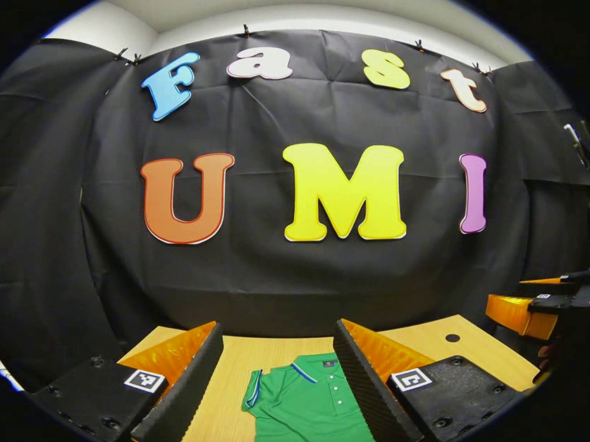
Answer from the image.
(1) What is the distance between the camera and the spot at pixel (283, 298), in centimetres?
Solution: ~57 centimetres
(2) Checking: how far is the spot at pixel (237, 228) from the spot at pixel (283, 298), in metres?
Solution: ~0.25 metres
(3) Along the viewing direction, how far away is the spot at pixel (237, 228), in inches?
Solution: ~23 inches
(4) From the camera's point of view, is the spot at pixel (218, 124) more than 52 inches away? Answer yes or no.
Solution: no
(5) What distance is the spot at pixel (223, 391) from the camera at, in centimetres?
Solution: ~33 centimetres
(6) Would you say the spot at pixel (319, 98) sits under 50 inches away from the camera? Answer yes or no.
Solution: yes
